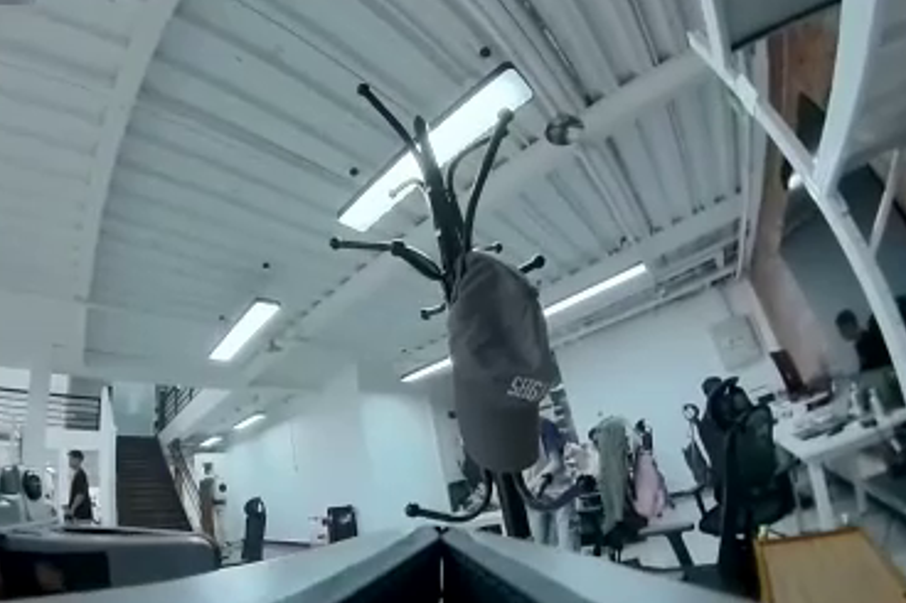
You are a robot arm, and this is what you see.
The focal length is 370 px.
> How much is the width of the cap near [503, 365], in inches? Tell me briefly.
The estimated width of the cap near [503, 365] is 4.5 in.
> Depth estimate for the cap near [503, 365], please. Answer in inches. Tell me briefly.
Seen from the camera, the cap near [503, 365] lies at a depth of 16.0 in.
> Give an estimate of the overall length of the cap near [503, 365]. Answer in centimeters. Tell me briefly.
The longest measurement of the cap near [503, 365] is around 26.5 cm.
